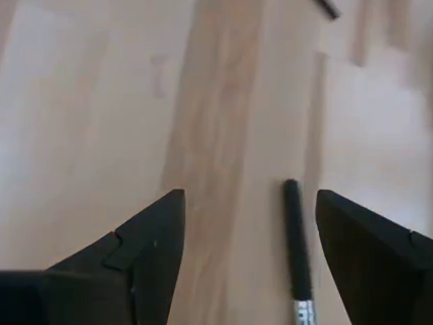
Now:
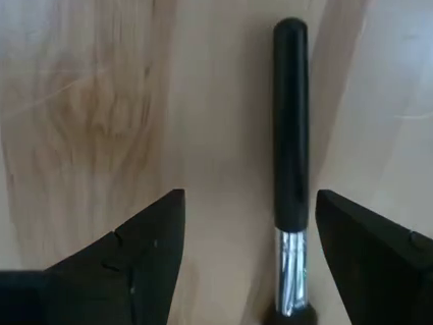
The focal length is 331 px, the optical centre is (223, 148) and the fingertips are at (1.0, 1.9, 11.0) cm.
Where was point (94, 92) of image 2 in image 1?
[200, 215]
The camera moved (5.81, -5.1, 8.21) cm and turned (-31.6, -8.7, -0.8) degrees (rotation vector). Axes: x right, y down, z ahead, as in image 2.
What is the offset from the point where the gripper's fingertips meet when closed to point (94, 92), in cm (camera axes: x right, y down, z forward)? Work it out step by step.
Match in image 1: (200, 215)
Lens distortion: small
Without the rotation = (200, 215) rotated by (31.6, 8.7, 0.8) degrees = (252, 26)
Shift in x = 252 − 94 = 158 px
Pixels from centre = 252 − 223 = 29 px
Depth = (focal length × move right − pixels from centre × move ahead) / shift = (331 × 5.81 − 29 × 8.21) / 158 = (1923.11 − 238.09) / 158 = 1685.02 / 158 = 10.7 cm
Right of the camera = (x − centre x) × depth / focal length = (94 − 223) × 10.7 / 331 = -4.2 cm
Down from the camera = (y − centre y) × depth / focal length = (92 − 148) × 10.7 / 331 = -1.8 cm
From the fingertips = (right, down, depth) − fingertips = (-4.2, -1.8, 10.7) − (1.0, 1.9, 11.0) = (-5.2, -3.7, -0.3) cm
Between the fingers? no
